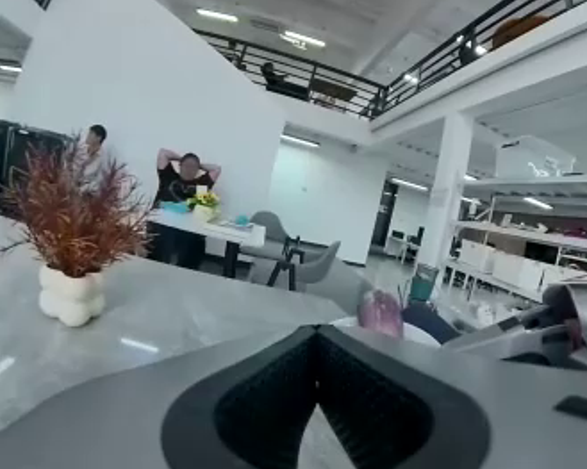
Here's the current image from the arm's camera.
farthest of the spot at pixel 127,31 and the spot at pixel 505,32: the spot at pixel 127,31
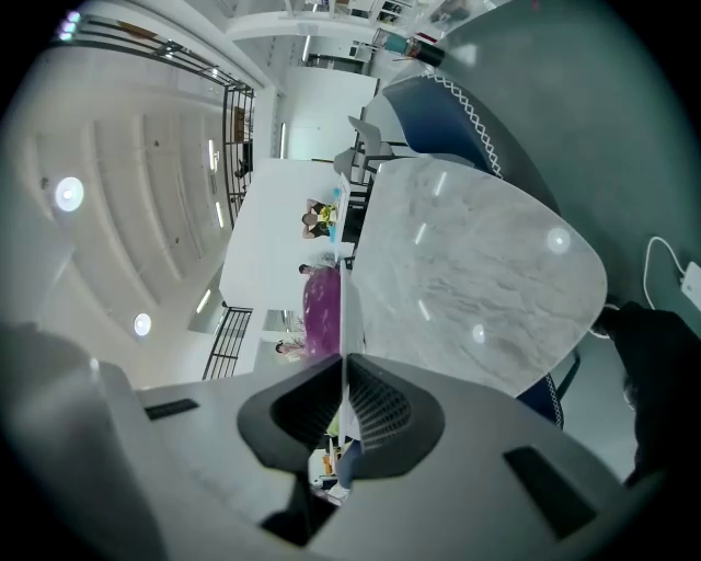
farthest of the spot at pixel 437,347 and the spot at pixel 397,281: the spot at pixel 397,281
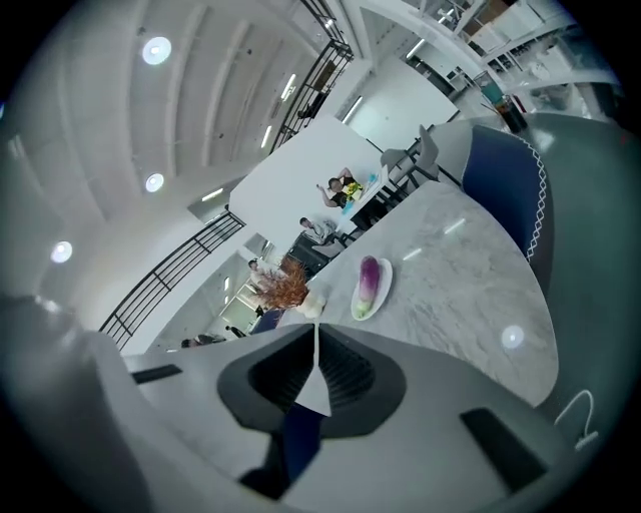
farthest of the spot at pixel 184,243 and the spot at pixel 372,285: the spot at pixel 184,243
